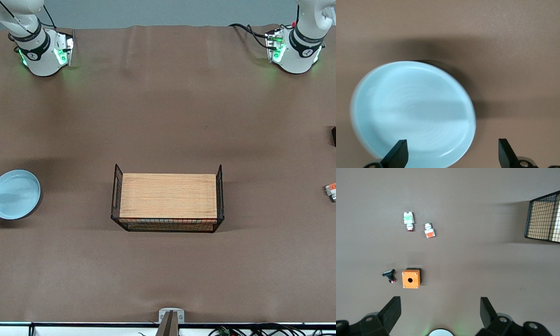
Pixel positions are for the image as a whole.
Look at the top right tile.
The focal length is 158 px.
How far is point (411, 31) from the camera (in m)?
0.21
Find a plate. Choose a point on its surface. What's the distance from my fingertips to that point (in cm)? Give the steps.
Where the fingertips would meet: at (453, 142), depth ≈ 16.4 cm
Plate: at (413, 117), depth ≈ 24.0 cm
Forward = object depth − fingertip depth = 24.0 − 16.4 = 7.6 cm
Right of the fingertips ≈ -6.5 cm
Down from the fingertips ≈ -1.1 cm
Total distance = √(forward² + right² + down²) = √(7.6² + (-6.5)² + (-1.1)²) = 10.1 cm
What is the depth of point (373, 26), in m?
0.21
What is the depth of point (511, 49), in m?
0.21
